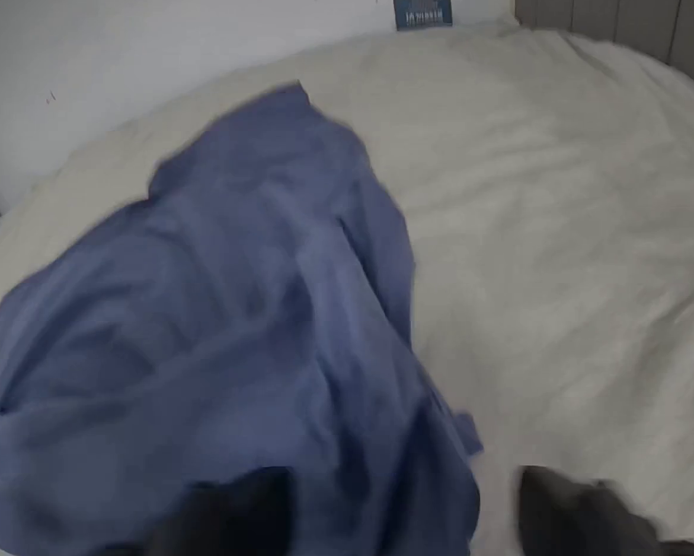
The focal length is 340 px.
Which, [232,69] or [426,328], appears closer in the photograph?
[426,328]

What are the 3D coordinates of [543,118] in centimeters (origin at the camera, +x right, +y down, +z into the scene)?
(18.8, -16.8, 27.7)

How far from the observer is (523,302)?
0.164 metres

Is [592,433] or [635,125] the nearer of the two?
[592,433]

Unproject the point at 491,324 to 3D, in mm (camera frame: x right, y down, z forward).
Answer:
(74, 23, 160)

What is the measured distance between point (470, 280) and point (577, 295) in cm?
6.3

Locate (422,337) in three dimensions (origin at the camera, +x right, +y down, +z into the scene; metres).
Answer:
(0.038, 0.030, 0.166)

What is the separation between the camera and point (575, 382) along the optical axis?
0.128m

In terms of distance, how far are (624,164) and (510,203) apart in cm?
13.4

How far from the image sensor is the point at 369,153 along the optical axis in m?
0.285

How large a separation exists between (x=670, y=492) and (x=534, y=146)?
10.74 inches

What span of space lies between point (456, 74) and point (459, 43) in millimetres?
249

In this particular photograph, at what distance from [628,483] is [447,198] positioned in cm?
20.6

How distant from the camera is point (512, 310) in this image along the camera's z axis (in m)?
0.162

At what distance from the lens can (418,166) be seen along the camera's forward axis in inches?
10.20

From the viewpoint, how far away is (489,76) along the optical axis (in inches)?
14.64

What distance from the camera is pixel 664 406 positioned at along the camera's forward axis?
0.101 metres

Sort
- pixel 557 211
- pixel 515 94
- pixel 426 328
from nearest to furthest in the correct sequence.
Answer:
pixel 426 328
pixel 557 211
pixel 515 94

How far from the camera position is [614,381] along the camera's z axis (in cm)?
12.1

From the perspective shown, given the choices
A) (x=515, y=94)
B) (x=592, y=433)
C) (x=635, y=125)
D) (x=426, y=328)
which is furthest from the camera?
(x=515, y=94)

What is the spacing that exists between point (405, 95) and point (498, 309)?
305 mm

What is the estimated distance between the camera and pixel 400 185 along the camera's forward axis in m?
0.248
